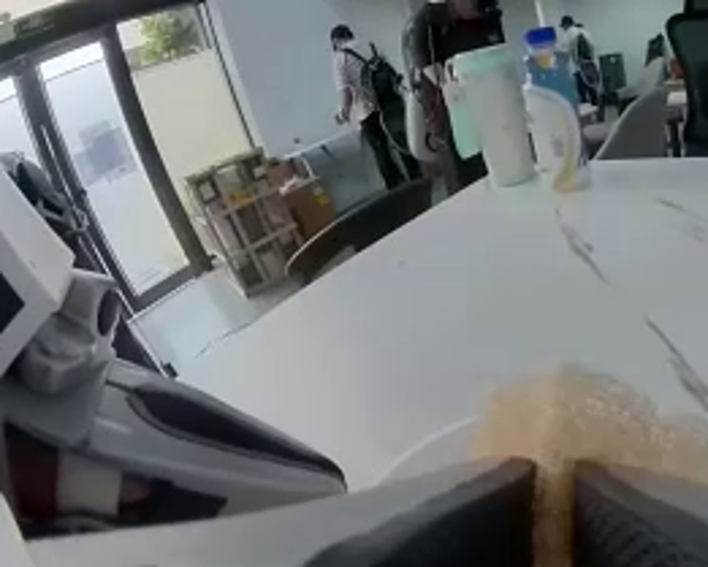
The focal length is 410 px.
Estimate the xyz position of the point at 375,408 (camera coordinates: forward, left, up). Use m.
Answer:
(0.256, -0.010, -0.076)

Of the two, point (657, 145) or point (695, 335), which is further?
point (657, 145)

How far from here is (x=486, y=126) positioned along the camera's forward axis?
513mm

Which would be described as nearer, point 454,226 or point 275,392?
point 275,392

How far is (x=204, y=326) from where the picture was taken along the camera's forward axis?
10.108 ft

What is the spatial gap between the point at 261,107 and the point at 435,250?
4081mm

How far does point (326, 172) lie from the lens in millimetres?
4049

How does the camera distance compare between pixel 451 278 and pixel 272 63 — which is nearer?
pixel 451 278

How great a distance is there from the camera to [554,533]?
93 millimetres

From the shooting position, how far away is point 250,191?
119.07 inches

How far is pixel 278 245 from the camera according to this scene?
3234mm

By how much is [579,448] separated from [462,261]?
295mm

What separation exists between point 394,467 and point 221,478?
3.63 inches

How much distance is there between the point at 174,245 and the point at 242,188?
1.454 metres

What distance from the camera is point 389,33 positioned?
173.06 inches

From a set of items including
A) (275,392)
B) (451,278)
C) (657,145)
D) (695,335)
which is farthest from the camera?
(657,145)

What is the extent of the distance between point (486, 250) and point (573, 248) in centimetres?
8.9

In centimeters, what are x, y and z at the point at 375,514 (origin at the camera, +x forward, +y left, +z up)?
(8.0, -0.1, -4.5)

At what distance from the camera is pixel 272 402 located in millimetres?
314

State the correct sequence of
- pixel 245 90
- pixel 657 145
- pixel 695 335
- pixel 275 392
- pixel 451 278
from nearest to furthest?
1. pixel 695 335
2. pixel 275 392
3. pixel 451 278
4. pixel 657 145
5. pixel 245 90

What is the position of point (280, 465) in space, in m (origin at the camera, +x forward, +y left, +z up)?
(0.168, 0.032, -0.070)

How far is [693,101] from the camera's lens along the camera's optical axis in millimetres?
1185

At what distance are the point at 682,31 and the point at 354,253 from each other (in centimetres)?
158.4
